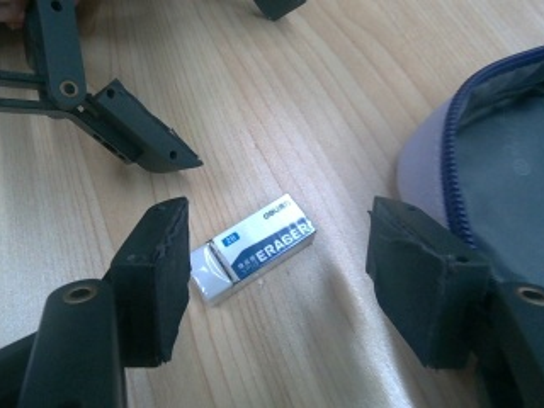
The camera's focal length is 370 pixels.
wondering how long the eraser seen at 257,243 is
A rough figure will do.
approximately 42 mm
Set the gripper width for the eraser seen at 257,243: how wide is it? A rough figure will do.
approximately 18 mm
Compute the depth of the eraser seen at 257,243 in camera coordinates. A rough figure will do.
approximately 122 mm
